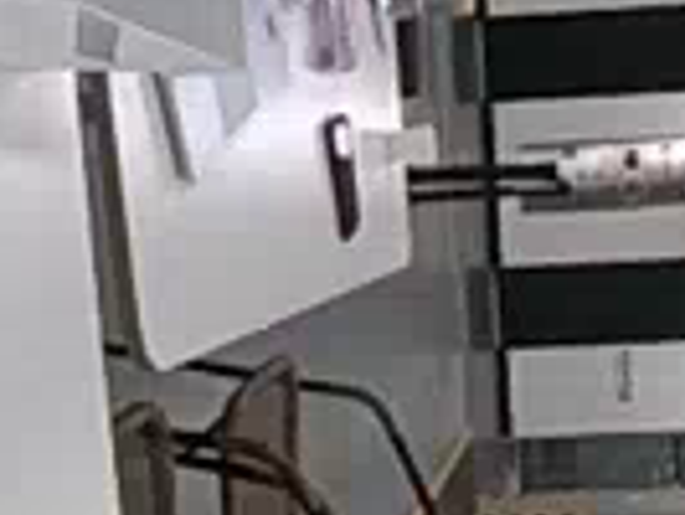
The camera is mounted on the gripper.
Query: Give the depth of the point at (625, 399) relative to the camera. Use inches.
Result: approximately 324.7 inches
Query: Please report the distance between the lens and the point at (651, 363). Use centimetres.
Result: approximately 822.5 centimetres
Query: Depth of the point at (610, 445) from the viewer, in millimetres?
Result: approximately 8255 millimetres
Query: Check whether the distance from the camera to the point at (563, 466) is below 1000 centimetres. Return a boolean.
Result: true
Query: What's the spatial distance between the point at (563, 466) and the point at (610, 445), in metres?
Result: approximately 0.394 metres
